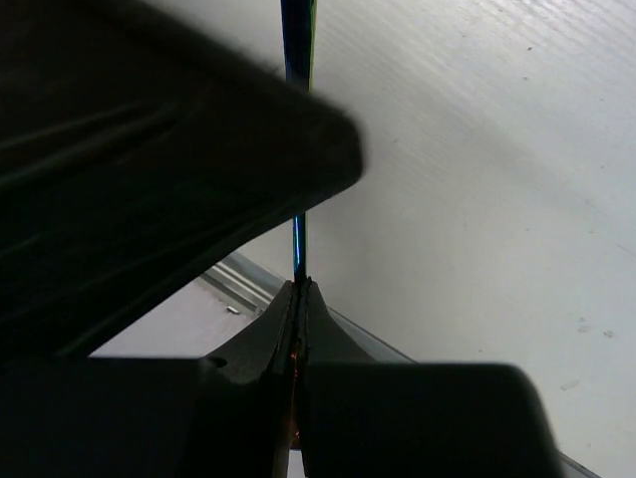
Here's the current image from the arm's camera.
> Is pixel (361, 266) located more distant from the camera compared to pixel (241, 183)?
Yes.
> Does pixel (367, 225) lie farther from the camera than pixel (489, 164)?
Yes.
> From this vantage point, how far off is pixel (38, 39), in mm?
43mm.
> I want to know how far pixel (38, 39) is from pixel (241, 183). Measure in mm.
30mm.
